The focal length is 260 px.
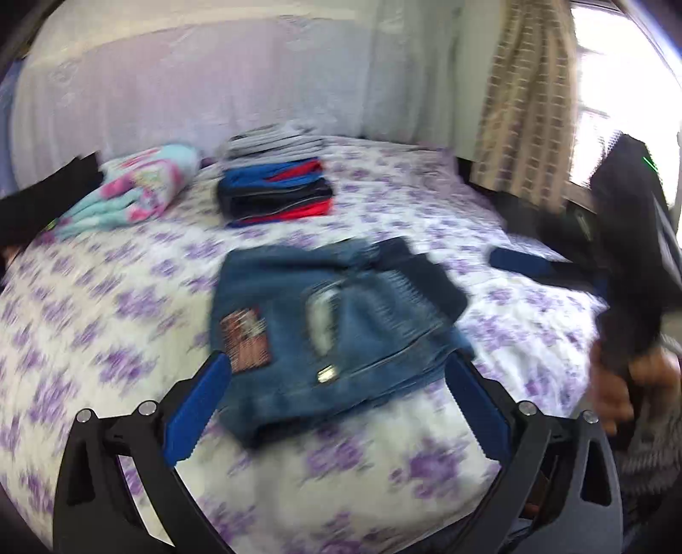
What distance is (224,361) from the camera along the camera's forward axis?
0.10 m

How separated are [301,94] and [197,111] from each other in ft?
1.14

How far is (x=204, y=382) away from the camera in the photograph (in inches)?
3.22

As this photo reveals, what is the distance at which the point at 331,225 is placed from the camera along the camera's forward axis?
53.7cm

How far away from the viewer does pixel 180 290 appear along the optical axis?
304 mm

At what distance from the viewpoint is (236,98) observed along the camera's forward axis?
0.65m

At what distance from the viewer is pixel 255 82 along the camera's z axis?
0.64 metres

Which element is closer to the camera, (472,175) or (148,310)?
(148,310)

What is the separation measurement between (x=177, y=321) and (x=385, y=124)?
37.64 inches

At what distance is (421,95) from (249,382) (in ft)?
3.77

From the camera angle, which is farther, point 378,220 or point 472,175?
point 472,175

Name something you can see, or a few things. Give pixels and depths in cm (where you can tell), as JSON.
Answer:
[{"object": "floral bedspread", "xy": [106, 323]}, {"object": "rolled floral cloth", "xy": [131, 200], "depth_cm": 42.0}]

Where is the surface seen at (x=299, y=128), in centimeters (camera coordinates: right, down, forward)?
(-7.8, -30.8, 46.5)

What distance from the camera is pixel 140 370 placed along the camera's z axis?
18.3 cm

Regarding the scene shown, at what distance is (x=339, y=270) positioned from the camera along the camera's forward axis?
0.24m

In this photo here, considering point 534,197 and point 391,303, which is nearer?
point 391,303

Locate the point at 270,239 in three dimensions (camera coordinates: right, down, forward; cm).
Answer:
(-12.1, -7.4, 45.7)

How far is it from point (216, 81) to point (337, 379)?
2.989 feet
